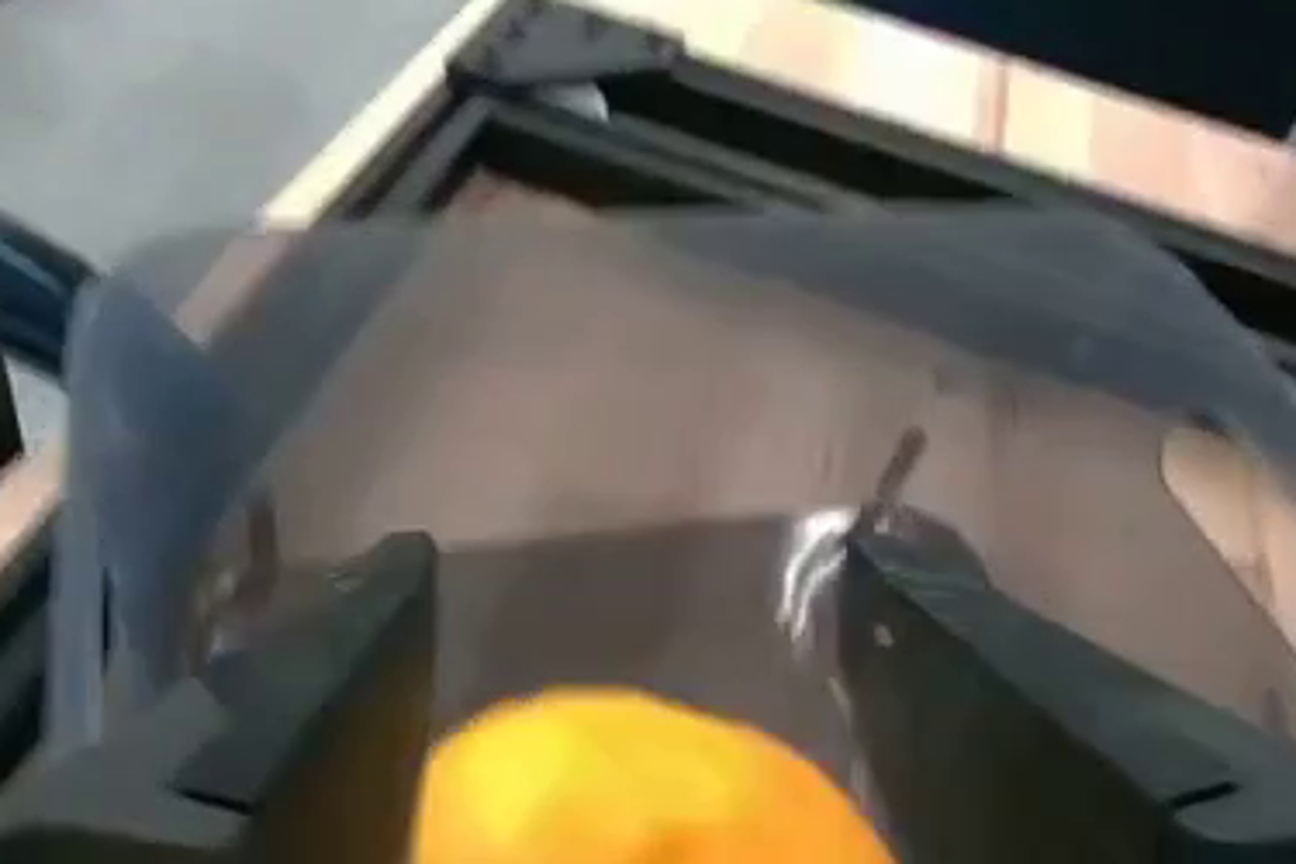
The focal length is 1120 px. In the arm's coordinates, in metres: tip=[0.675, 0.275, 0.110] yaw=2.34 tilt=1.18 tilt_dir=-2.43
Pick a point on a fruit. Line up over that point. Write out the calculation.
Fruit: pixel (668, 844)
Where the gripper would land: (583, 831)
Gap right in the picture ≈ 0.011 m
Gap up in the picture ≈ 0.000 m
Picture right, in the arm's axes = (cos(yaw), sin(yaw)) = (cos(2.34), sin(2.34)) = (-0.696, 0.718)
Picture up, in the arm's axes = (-sin(yaw), cos(yaw)) = (-0.718, -0.696)
Move = gap right × picture right + gap up × picture up = 0.011 × (-0.696, 0.718) + 0.000 × (-0.718, -0.696) = (-0.008, 0.008) m
Goal = tip + move = (0.675, 0.275) + (-0.008, 0.008) = (0.667, 0.283) m
Distance to move = √((-0.008)² + 0.008²) = 0.011 m
Lined up before the move (within 0.02 m)? 0.011 < 0.02, so yes
